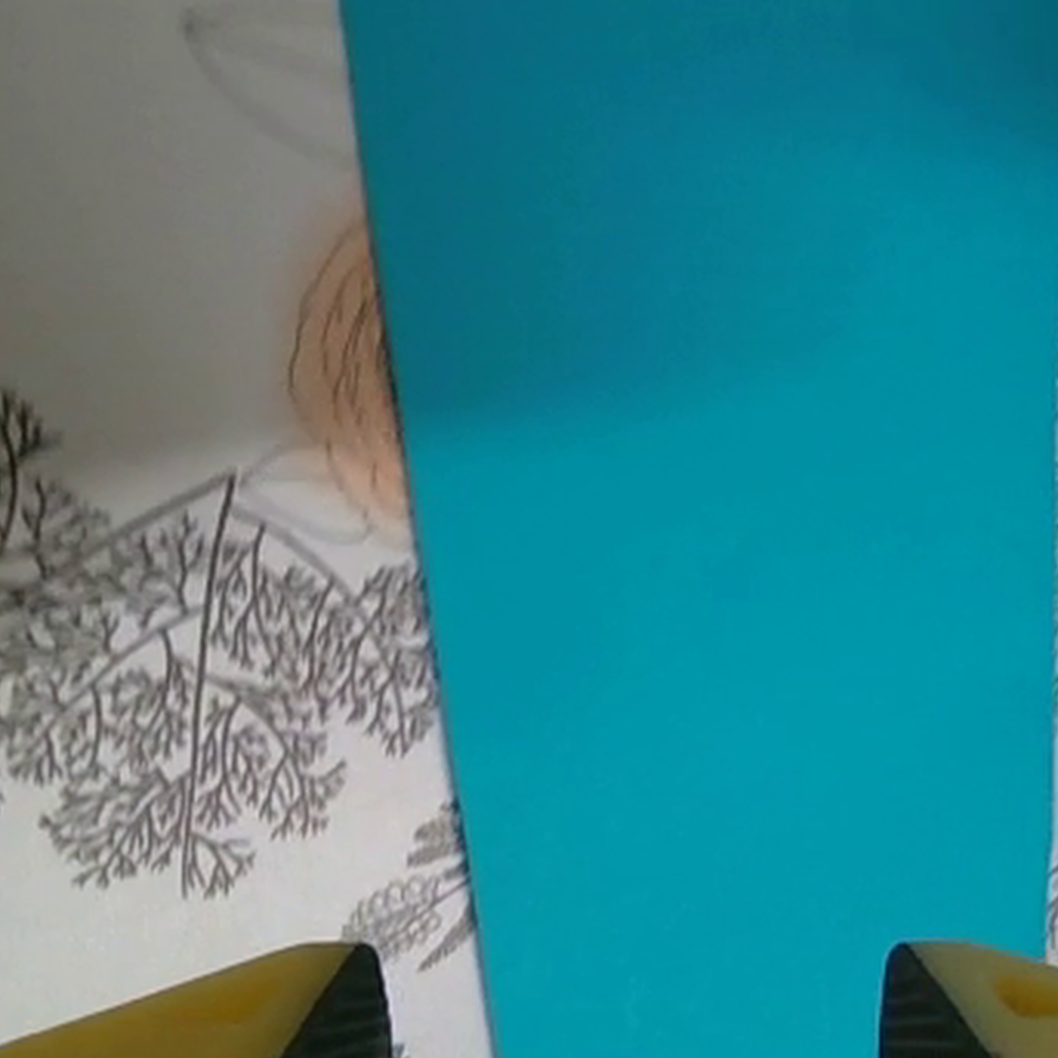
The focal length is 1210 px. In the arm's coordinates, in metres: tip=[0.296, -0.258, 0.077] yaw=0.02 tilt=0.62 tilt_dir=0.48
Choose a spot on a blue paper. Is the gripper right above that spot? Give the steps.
Blue paper: pixel (707, 78)
Where the gripper would land: (359, 767)
Error right in the image ≈ 0.049 m
Error up in the image ≈ 0.082 m
Image right, in the arm's axes = (cos(yaw), sin(yaw)) = (cos(0.02), sin(0.02)) = (1.000, 0.020)
Image up, in the arm's axes = (-sin(yaw), cos(yaw)) = (-0.020, 1.000)
Move = error right × image right + error up × image up = 0.049 × (1.000, 0.020) + 0.082 × (-0.020, 1.000) = (0.047, 0.083) m
New position = tip + move = (0.296, -0.258) + (0.047, 0.083) = (0.343, -0.175) m
Length of the move = √(0.047² + 0.083²) = 0.095 m
Lined up (within 0.02 m)? 0.095 ≥ 0.02, so no
